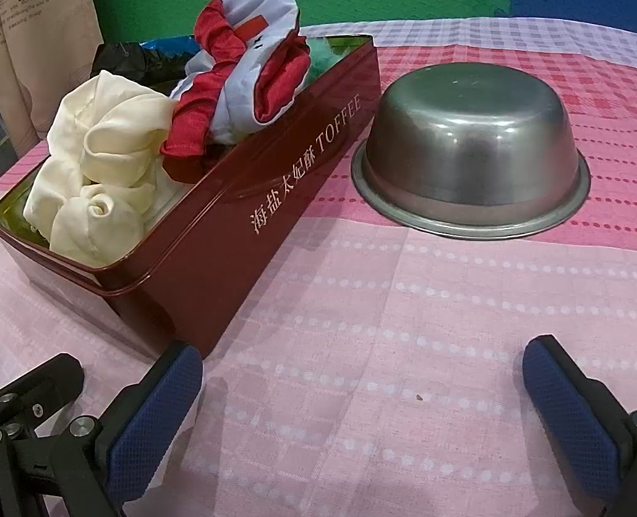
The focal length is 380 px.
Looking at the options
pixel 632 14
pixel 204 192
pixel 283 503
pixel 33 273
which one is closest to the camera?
pixel 283 503

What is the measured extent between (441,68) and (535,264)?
120 mm

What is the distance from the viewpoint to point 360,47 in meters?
0.217

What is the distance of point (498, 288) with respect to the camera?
13.3cm

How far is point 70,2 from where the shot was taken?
0.488m

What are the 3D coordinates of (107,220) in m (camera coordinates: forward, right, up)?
(0.136, -0.085, 0.013)

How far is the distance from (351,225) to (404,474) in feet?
0.366

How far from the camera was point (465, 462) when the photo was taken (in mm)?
95

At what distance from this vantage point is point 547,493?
8.0 cm

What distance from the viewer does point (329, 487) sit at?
10.0 centimetres

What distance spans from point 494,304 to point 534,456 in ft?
0.191

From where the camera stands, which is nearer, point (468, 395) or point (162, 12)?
point (468, 395)

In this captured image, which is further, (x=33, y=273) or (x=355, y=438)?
(x=33, y=273)

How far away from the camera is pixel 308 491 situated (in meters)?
0.100

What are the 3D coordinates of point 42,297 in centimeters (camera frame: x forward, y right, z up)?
(18.3, -16.4, -2.6)

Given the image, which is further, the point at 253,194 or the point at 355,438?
the point at 253,194

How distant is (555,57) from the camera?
294mm

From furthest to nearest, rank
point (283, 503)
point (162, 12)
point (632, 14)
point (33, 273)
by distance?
1. point (162, 12)
2. point (632, 14)
3. point (33, 273)
4. point (283, 503)

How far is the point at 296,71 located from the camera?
6.21 inches

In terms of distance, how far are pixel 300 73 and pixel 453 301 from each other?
0.118 metres

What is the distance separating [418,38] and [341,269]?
361 millimetres

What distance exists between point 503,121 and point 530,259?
0.199 ft

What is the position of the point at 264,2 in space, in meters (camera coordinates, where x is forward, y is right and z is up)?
(0.154, -0.030, 0.122)
